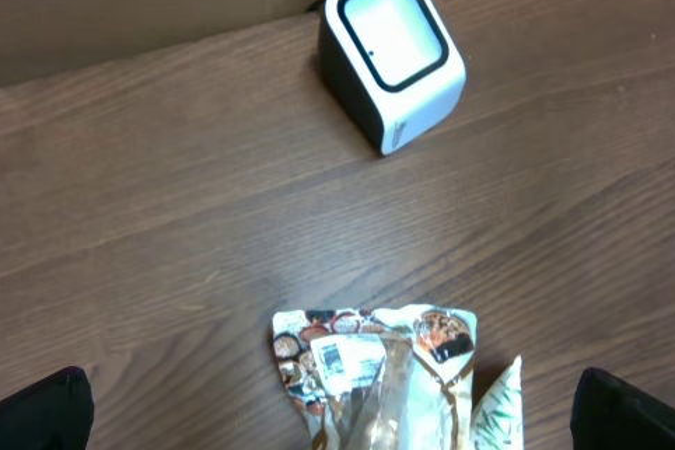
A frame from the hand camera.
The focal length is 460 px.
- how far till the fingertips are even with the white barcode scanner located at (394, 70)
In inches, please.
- 12 inches.
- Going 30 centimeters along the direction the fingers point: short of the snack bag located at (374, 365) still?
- No.
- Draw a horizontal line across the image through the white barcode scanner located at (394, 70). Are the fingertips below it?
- Yes.
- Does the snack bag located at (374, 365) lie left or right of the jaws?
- Right.
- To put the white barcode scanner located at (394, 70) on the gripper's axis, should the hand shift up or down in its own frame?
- Up.
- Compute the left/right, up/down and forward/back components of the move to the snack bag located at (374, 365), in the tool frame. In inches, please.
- Right: 1 inch, down: 6 inches, forward: 7 inches.
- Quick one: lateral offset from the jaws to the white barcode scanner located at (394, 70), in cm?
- Right: 5 centimeters.
